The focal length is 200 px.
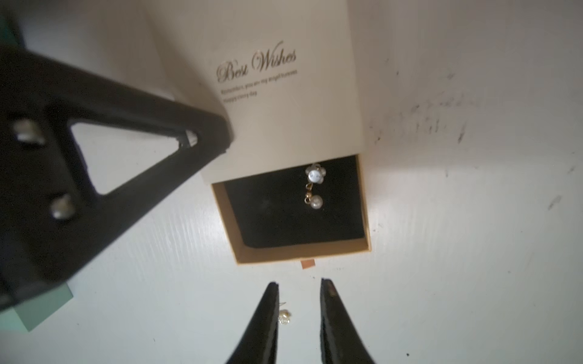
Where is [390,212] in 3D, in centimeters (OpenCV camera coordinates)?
(7.1, 2.2, 14.7)

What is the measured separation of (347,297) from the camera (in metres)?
0.172

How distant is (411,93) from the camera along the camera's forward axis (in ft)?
0.404

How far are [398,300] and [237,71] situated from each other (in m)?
0.195

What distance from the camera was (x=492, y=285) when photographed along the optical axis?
15.7 cm

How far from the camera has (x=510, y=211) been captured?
13.9 centimetres

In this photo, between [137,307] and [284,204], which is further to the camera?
[137,307]

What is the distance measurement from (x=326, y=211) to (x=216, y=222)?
8.9 cm

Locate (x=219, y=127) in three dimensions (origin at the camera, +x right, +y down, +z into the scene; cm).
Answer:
(-3.6, -2.5, 10.3)

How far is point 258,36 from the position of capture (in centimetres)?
9.3

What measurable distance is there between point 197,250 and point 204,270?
1.9 centimetres

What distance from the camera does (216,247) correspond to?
0.554 feet

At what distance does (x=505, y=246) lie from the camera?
0.147 meters

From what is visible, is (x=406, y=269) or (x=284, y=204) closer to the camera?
(x=284, y=204)

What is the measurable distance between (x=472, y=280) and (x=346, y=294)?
9.5 centimetres

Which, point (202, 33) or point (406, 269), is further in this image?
point (406, 269)

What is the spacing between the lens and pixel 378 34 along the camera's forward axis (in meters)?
0.116

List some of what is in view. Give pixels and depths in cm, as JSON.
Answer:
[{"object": "smooth cream box", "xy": [284, 110], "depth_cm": 10.2}]
